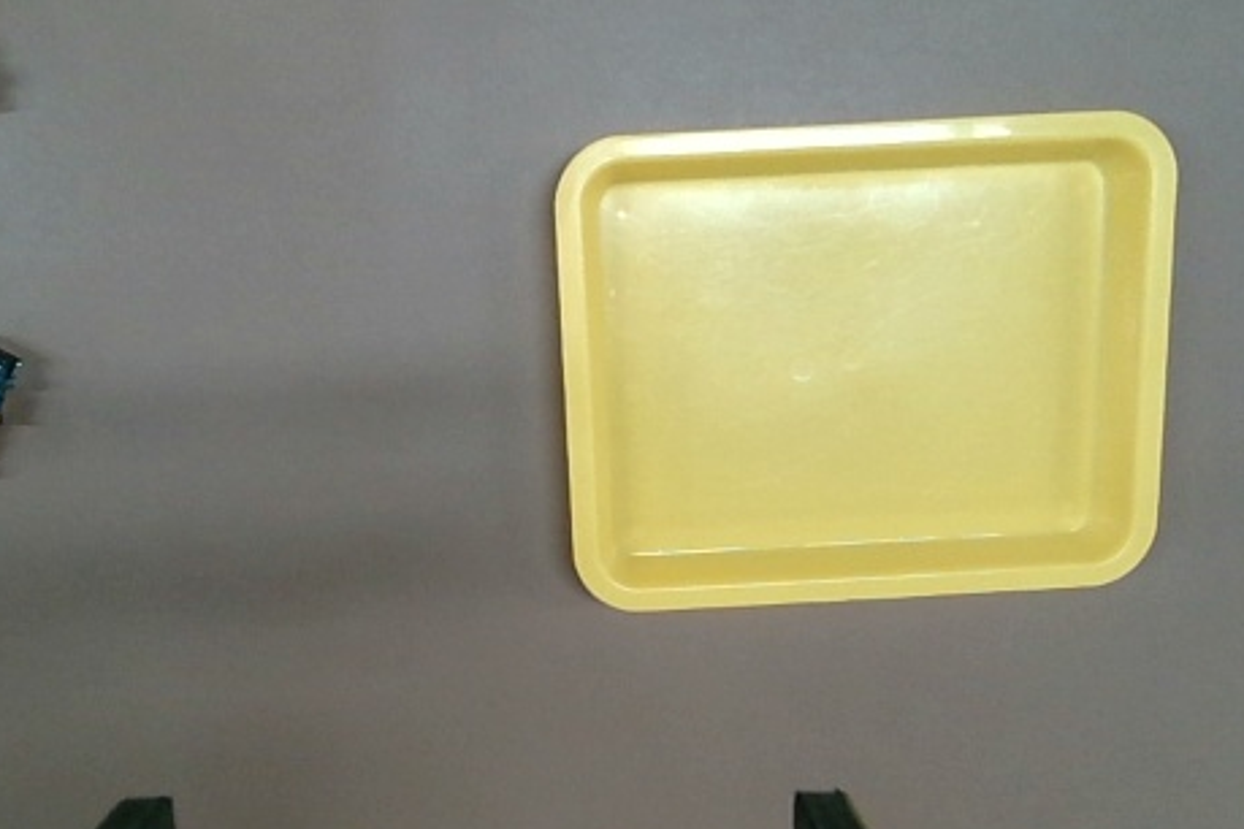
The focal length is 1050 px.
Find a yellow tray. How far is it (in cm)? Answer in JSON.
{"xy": [868, 364], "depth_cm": 60.1}
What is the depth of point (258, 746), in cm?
64.6
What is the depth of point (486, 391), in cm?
60.3
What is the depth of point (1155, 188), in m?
0.556
